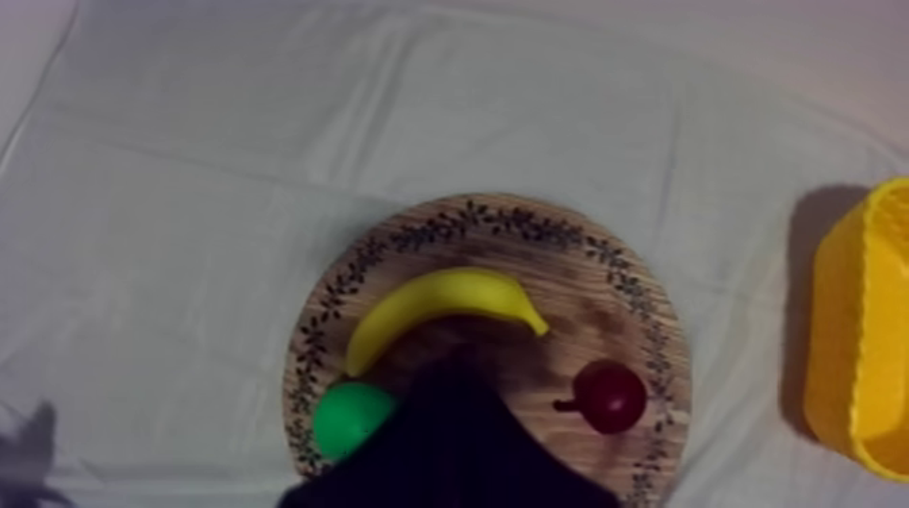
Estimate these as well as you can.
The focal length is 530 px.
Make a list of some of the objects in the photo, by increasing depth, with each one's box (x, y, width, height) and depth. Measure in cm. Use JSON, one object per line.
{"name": "yellow basket", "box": [805, 178, 104, 304], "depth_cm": 25.5}
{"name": "green ball", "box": [314, 382, 81, 79], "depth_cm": 32.6}
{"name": "dark red cherry", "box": [553, 359, 95, 75], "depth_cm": 32.9}
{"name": "yellow banana", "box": [346, 268, 203, 109], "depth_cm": 36.1}
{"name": "round wooden board", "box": [284, 195, 406, 312], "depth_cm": 37.8}

